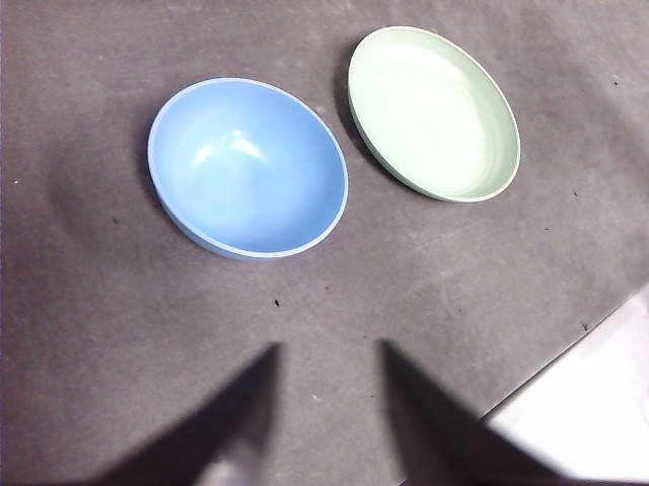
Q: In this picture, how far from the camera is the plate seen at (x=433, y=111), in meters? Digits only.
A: 0.485
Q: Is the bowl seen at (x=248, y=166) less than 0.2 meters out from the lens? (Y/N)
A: N
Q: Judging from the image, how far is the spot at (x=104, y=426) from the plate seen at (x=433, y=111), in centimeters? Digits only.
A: 40.4
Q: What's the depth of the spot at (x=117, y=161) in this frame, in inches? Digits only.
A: 13.0
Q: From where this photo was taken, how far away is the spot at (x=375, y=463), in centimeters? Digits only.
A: 32.7
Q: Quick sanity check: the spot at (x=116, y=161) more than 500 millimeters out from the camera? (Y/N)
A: N
